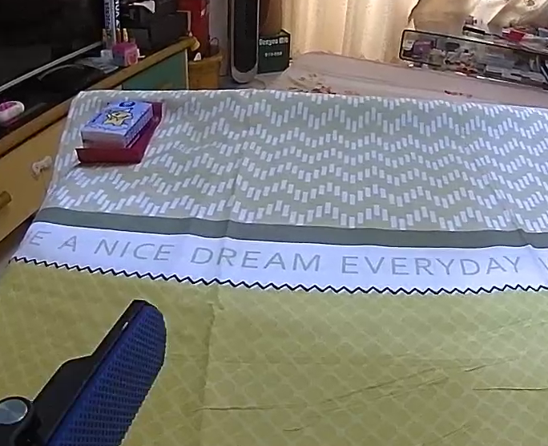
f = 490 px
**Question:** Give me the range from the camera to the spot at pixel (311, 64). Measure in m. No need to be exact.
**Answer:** 2.5

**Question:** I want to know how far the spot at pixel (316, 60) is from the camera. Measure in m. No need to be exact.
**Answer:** 2.6

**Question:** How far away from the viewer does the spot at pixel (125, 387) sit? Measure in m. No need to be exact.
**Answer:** 0.1

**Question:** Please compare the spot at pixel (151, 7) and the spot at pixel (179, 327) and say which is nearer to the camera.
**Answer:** spot at pixel (179, 327)

